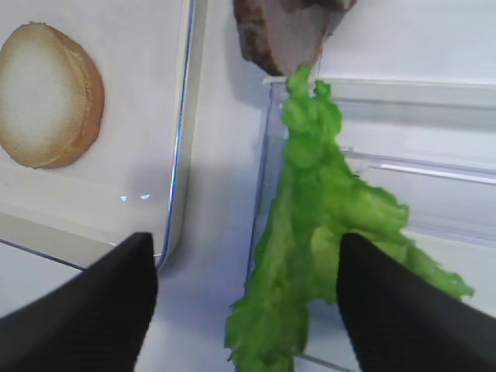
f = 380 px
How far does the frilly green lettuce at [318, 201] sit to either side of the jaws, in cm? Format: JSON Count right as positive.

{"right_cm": 2.2}

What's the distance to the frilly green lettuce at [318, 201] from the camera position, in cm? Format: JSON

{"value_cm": 12.0}

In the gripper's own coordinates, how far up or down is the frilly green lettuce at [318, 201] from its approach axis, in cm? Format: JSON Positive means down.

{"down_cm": -1.6}

